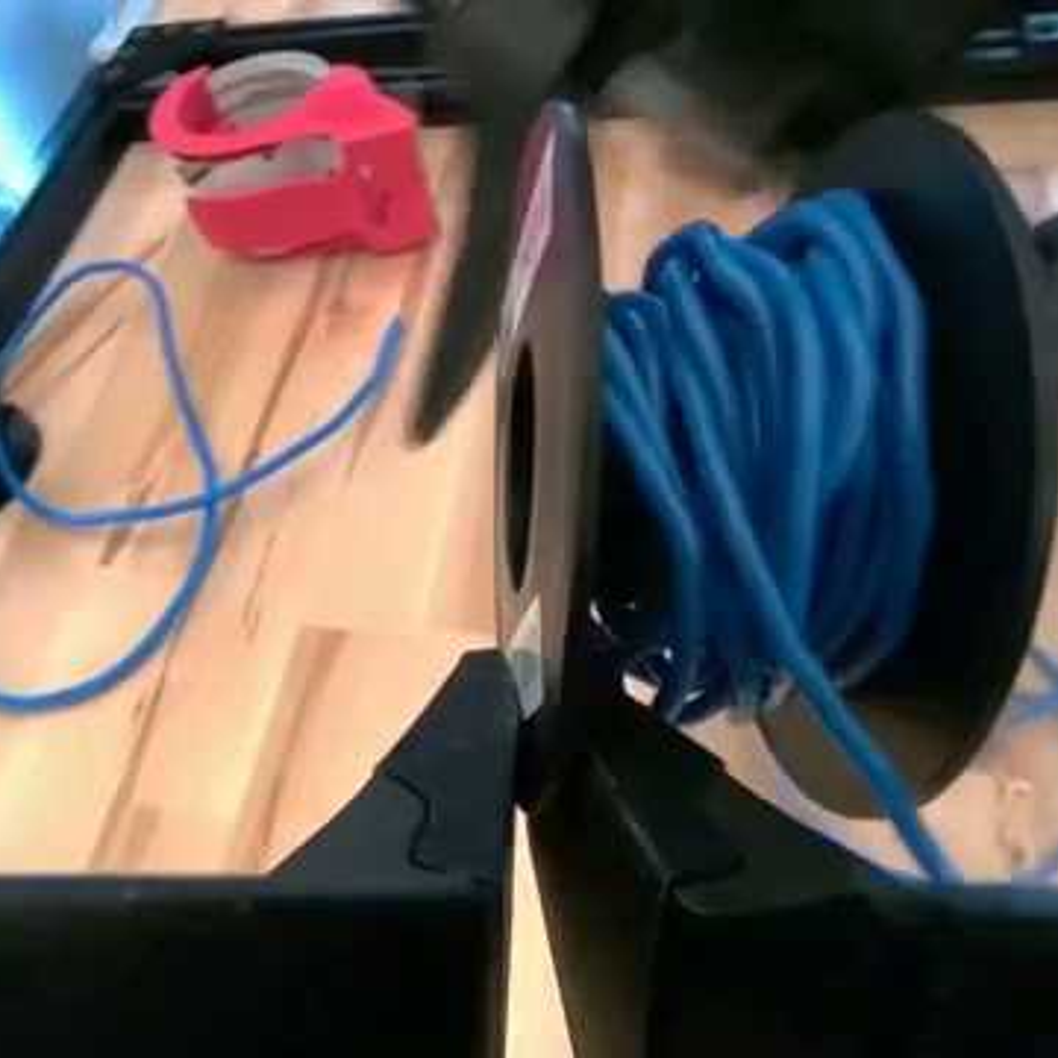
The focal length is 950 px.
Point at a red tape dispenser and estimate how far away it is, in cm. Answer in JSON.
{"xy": [277, 127], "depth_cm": 39.7}
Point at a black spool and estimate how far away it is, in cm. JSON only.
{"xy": [933, 695], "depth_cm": 10.7}
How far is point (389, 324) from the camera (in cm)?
40.4
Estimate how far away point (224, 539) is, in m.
0.36
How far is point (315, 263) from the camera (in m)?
0.44
